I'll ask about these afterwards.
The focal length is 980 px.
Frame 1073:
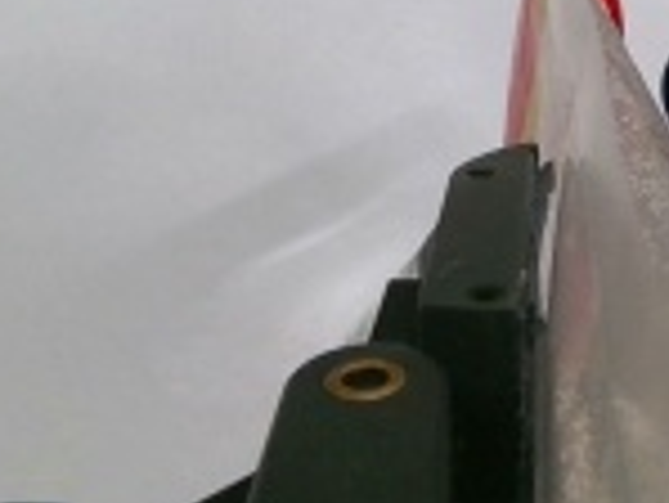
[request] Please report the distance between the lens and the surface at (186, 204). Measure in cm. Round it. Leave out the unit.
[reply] 31
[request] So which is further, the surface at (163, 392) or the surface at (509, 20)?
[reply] surface at (509, 20)
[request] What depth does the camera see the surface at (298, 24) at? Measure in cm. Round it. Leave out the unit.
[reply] 35
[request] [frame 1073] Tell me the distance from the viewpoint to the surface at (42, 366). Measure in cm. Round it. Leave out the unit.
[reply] 28
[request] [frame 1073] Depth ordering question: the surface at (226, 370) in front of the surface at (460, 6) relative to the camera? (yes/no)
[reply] Yes.
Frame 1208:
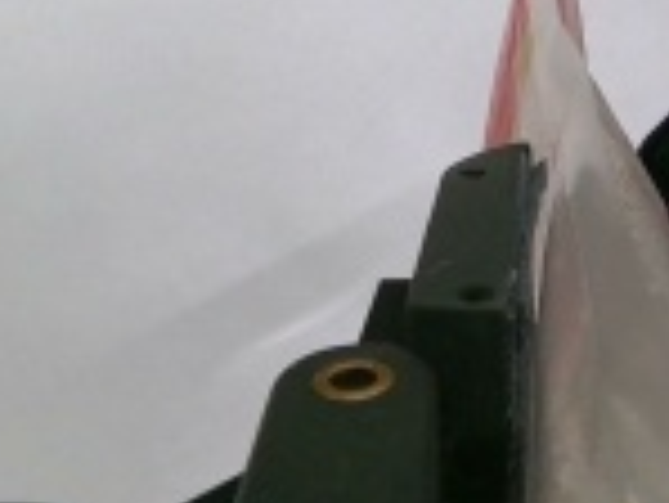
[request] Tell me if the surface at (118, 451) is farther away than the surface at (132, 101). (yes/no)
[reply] No.
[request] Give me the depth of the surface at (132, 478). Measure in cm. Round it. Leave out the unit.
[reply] 29
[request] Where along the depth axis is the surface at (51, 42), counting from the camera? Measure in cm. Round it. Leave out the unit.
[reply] 35
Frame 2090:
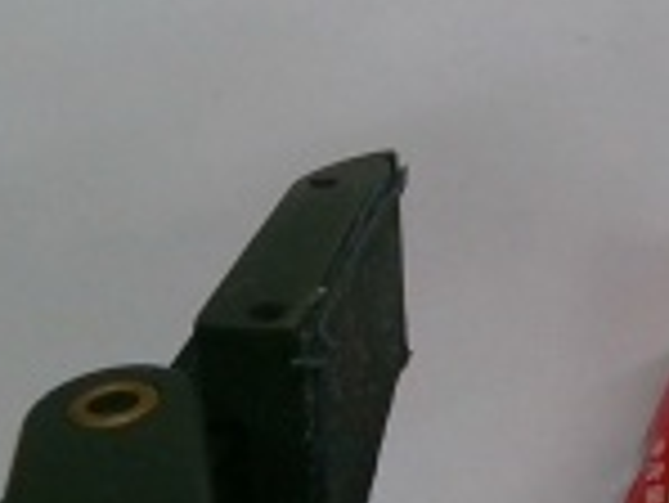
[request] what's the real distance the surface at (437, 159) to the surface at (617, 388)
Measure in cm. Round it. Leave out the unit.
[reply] 7
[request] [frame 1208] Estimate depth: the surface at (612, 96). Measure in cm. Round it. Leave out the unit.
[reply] 42
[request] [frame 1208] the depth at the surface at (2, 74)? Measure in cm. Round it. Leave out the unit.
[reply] 34
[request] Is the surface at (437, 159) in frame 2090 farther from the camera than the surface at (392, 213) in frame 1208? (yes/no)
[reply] No.
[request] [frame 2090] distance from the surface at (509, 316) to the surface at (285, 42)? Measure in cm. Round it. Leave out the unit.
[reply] 9
